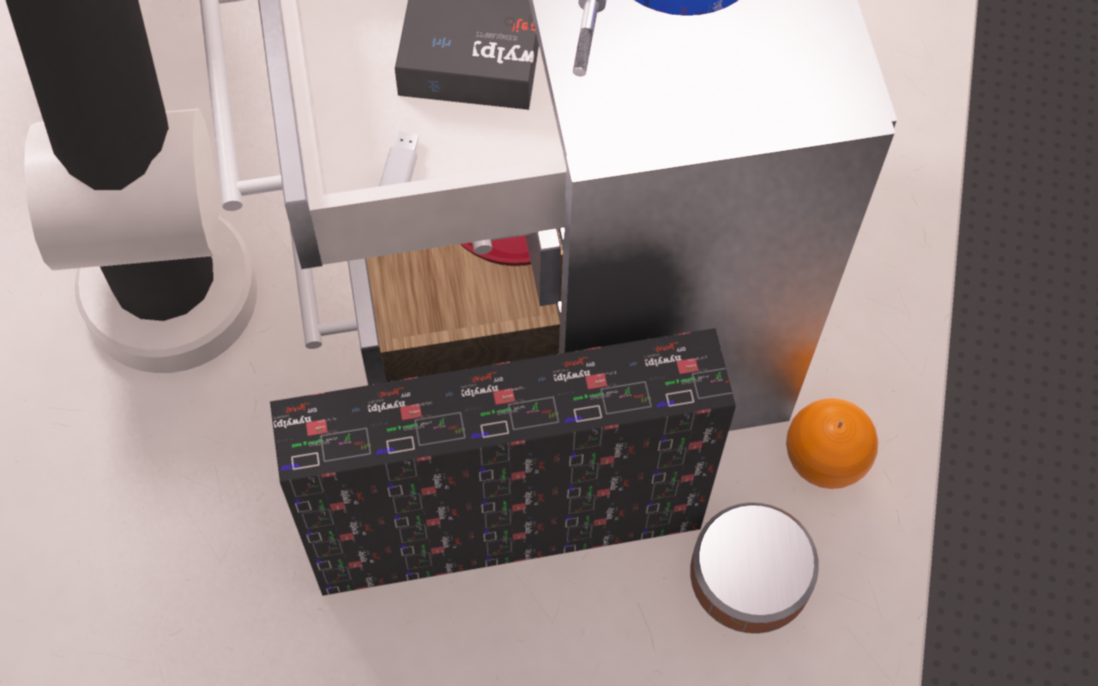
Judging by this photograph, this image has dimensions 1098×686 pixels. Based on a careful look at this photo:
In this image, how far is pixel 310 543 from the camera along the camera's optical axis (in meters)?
1.018

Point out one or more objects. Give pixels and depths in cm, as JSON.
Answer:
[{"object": "box", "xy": [504, 460], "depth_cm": 95.5}, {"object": "USB stick", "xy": [401, 159], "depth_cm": 92.1}]

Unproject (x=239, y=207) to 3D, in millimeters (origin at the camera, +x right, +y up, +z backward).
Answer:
(-168, 74, -880)

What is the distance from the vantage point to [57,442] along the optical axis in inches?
45.80

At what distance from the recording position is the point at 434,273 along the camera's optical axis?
1105mm

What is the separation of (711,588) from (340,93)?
0.410 meters

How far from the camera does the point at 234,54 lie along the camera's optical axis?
4.313 feet

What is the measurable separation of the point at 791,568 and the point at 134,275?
0.489m

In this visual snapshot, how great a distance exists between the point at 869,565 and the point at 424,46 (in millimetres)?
482

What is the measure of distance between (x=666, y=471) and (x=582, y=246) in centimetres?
19.8

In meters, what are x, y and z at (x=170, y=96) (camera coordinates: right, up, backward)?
(-0.303, 0.197, -1.296)

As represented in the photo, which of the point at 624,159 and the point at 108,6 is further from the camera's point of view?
the point at 108,6

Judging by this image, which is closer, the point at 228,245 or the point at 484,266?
the point at 484,266

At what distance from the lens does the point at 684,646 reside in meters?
1.103

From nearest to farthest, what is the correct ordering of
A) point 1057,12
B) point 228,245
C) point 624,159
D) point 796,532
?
point 624,159, point 796,532, point 228,245, point 1057,12

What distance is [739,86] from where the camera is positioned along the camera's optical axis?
852mm

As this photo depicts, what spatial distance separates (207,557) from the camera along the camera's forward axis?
1.127 meters

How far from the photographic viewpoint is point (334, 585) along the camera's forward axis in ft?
3.606
